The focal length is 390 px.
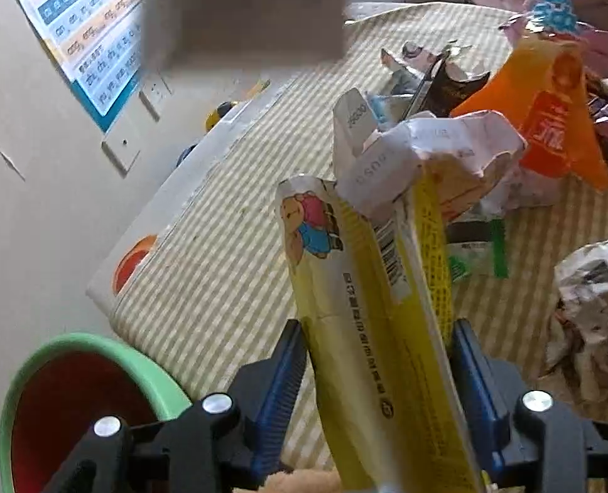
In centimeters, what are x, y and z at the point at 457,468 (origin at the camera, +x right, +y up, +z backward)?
(3.9, -6.2, -8.7)

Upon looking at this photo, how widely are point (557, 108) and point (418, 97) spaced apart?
99 mm

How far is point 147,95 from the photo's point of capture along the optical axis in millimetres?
768

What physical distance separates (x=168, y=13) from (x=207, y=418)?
3.61 inches

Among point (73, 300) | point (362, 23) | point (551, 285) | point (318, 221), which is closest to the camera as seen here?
point (318, 221)

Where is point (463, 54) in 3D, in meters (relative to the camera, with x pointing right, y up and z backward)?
(0.160, 0.203, -0.345)

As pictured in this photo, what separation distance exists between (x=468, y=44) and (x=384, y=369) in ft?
1.283

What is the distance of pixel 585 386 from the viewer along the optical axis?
12.6 cm

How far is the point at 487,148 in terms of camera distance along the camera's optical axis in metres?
0.114

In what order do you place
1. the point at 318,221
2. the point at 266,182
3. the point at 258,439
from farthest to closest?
the point at 266,182 > the point at 318,221 > the point at 258,439

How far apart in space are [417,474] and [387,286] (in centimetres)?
5.8

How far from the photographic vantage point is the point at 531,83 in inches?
7.19

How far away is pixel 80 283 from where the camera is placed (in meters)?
0.563

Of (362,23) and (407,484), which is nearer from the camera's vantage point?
(407,484)

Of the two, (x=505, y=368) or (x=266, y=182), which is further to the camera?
(x=266, y=182)

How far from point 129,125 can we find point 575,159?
0.768m

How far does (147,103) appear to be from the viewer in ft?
2.521

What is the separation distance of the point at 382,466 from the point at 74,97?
71.1 cm

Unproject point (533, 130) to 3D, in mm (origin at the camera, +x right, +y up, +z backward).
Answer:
(129, 67, -186)

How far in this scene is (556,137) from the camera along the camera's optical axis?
0.589ft

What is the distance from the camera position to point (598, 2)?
0.333 meters

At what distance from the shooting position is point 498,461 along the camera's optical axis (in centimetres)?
6.2

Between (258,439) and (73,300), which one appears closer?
(258,439)
